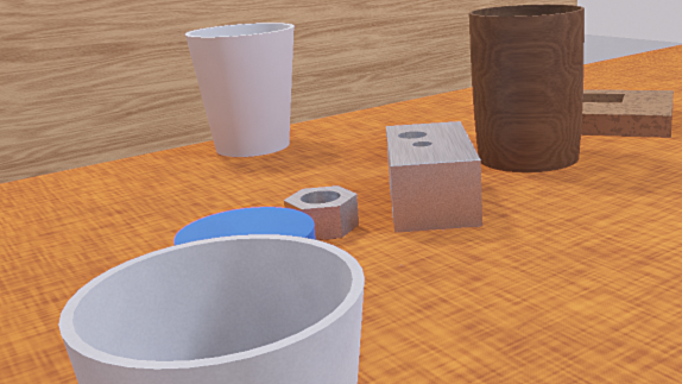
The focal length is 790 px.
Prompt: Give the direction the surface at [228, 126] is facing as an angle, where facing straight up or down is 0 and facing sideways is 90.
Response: 82 degrees.

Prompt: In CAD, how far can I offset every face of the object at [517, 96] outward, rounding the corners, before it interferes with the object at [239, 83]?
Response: 15.4 centimetres.

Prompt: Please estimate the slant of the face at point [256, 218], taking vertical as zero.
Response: 90 degrees.

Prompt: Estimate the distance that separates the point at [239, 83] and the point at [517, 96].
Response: 22.6 centimetres.

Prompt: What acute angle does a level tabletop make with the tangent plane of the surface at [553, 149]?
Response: 86 degrees.

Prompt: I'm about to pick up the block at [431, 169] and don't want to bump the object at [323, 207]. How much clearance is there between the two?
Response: 2.1 centimetres.

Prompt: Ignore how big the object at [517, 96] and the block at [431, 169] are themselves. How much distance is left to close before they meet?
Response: 2.7 centimetres.

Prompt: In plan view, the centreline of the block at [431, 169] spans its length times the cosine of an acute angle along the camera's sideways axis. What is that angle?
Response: 88 degrees.

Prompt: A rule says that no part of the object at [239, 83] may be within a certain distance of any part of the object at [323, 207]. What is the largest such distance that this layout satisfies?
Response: 16.6 centimetres.

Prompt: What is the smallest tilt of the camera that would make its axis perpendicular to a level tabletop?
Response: 72 degrees.

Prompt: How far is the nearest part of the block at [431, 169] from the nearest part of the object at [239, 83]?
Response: 13.5 centimetres.

